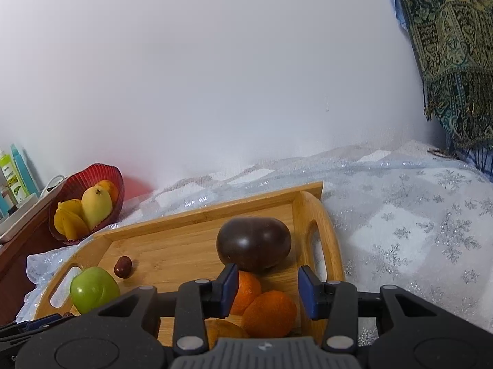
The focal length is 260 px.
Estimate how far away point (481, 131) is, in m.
0.348
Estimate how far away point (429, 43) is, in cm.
36.3
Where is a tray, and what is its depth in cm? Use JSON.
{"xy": [170, 251], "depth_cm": 30.3}
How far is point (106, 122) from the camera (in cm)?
52.8
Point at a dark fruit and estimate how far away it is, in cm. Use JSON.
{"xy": [256, 243], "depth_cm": 20.0}
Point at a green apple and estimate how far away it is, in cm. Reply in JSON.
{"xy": [93, 286], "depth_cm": 20.5}
